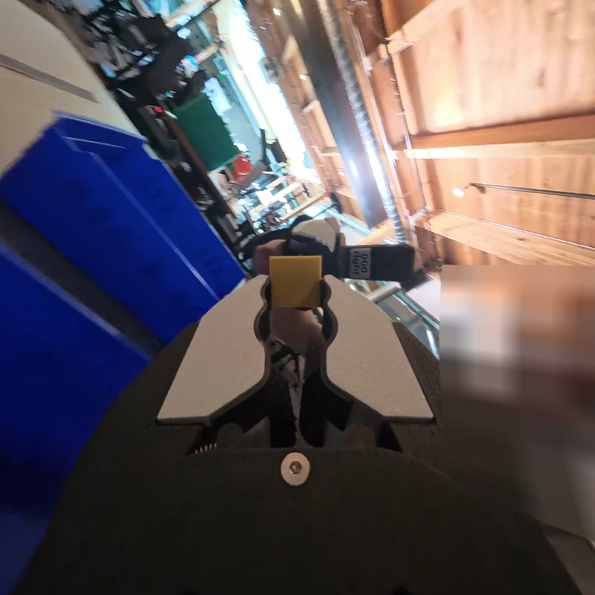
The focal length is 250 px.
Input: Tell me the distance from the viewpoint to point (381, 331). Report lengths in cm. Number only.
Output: 9
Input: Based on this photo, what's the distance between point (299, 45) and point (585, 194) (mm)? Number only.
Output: 3887
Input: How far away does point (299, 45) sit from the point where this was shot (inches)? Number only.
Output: 139
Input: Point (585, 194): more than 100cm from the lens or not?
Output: Yes.
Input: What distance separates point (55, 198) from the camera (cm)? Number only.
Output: 24
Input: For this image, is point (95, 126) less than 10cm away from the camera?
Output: No.
